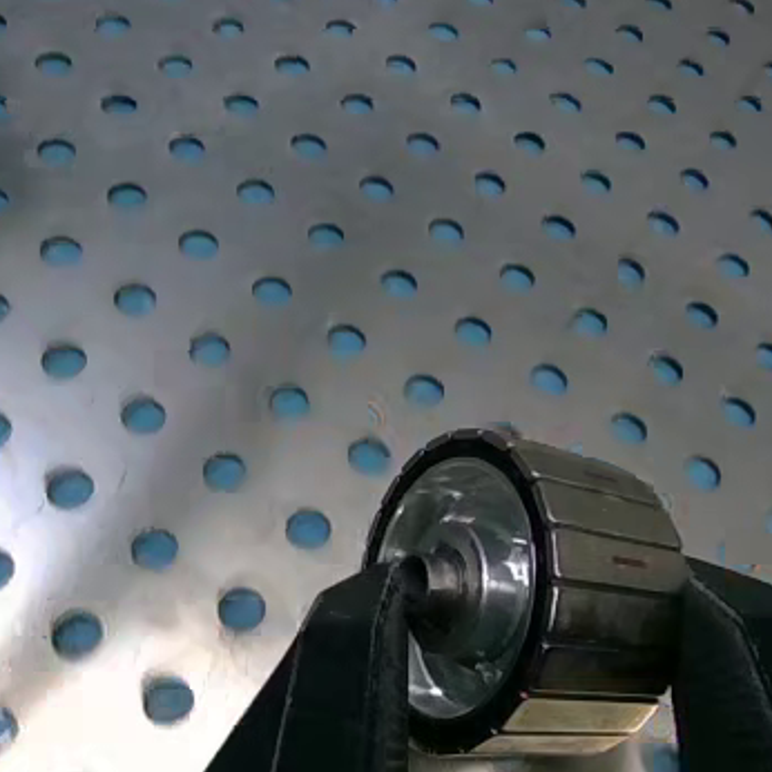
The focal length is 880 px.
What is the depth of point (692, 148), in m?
0.195
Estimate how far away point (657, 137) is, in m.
0.195
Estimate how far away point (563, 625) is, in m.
0.089
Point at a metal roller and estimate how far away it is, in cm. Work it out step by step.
Pixel: (545, 549)
Edges: (527, 442), (527, 753)
Span in the image = 753 − 442 = 311 px
Real span ≈ 3.5 cm
Distance = focal length × real span ÷ span in the image = 880 × 3.5 ÷ 311 = 9.9 cm
